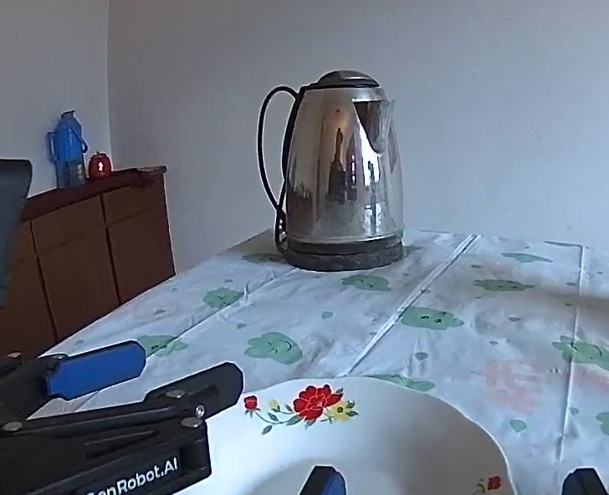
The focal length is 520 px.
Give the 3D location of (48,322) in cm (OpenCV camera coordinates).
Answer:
(-109.5, 25.0, 196.4)

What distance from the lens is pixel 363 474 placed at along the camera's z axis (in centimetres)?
24.8

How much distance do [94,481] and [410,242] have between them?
66.2cm

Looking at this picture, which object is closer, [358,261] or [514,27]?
[358,261]

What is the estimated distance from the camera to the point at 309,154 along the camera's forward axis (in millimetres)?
647

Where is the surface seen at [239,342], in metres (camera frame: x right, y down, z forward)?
(-0.060, 0.083, 0.459)

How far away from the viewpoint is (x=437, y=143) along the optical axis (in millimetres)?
1815

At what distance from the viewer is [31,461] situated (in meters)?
0.116

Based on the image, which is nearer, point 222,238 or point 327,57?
point 327,57

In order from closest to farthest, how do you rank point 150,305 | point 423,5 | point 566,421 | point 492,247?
point 566,421 → point 150,305 → point 492,247 → point 423,5

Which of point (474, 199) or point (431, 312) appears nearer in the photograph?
point (431, 312)

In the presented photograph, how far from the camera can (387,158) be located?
0.635 m

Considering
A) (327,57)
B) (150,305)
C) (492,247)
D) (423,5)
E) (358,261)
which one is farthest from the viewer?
(327,57)

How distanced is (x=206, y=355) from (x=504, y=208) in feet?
5.080

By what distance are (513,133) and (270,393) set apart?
163.8 cm

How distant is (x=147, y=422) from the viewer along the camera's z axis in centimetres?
15.5

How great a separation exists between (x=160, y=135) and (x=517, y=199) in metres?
1.720

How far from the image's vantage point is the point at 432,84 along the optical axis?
176.8cm

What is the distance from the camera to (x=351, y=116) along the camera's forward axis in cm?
61.1

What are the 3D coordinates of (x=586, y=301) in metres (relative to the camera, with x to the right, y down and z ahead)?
(0.295, 0.051, 0.481)

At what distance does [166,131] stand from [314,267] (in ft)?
6.727

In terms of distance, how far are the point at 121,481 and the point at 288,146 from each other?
62.2 cm

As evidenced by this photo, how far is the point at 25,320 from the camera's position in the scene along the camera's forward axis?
1.856m
